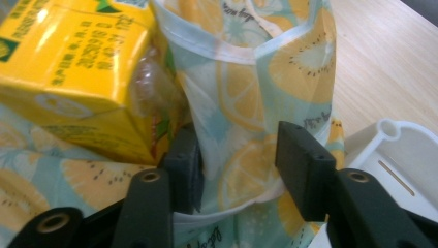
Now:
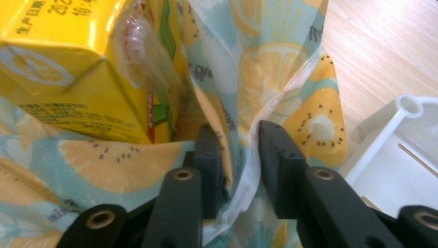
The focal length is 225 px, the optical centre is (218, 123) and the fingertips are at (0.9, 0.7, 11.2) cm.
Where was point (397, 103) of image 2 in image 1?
[377, 126]
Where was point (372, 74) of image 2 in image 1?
[361, 92]
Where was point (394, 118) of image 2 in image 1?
[374, 139]
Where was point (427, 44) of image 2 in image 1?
[415, 65]
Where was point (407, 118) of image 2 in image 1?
[385, 140]
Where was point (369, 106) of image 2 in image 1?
[355, 123]
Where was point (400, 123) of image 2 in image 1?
[380, 143]
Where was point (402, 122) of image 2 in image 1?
[381, 143]
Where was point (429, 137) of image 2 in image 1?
[406, 156]
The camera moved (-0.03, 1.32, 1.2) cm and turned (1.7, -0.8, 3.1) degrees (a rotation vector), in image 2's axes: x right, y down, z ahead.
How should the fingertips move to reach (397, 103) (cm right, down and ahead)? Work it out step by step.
In image 1: (377, 126)
Lens distortion: small
With the camera's turn undone = (377, 126) rotated by (-1.7, 0.8, -3.1) degrees = (382, 124)
Parallax in y = 124 - 103 = 21 px
Pixels from centre = 124 - 123 = 1 px
Depth = (focal length × move down - pixels from centre × move ahead) / parallax = (225 × 1.32 - 1 × 1.2) / 21 = (297 - 1.2) / 21 = 295.8 / 21 = 14.1 cm
Right of the camera = (x - centre x) × depth / focal length = (397 - 218) × 14.1 / 225 = 11.2 cm
Down from the camera = (y - centre y) × depth / focal length = (103 - 123) × 14.1 / 225 = -1.3 cm
From the fingertips = (right, down, depth) - fingertips = (11.2, -1.3, 14.1) - (0.9, 0.7, 11.2) = (10.3, -2.0, 2.9) cm
Between the fingers? no
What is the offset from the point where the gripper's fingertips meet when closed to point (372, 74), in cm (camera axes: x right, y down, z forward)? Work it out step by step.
In image 1: (361, 92)
Lens distortion: small
With the camera's turn undone = (361, 92) rotated by (-1.7, 0.8, -3.1) degrees = (363, 91)
Parallax in y = 91 - 74 = 17 px
Pixels from centre = 91 - 123 = -32 px
Depth = (focal length × move down - pixels from centre × move ahead) / parallax = (225 × 1.32 - (-32) × 1.2) / 17 = (297 - (-38.4)) / 17 = 335.4 / 17 = 19.7 cm
Right of the camera = (x - centre x) × depth / focal length = (372 - 218) × 19.7 / 225 = 13.5 cm
Down from the camera = (y - centre y) × depth / focal length = (74 - 123) × 19.7 / 225 = -4.3 cm
From the fingertips = (right, down, depth) - fingertips = (13.5, -4.3, 19.7) - (0.9, 0.7, 11.2) = (12.6, -5.0, 8.5) cm
Between the fingers? no
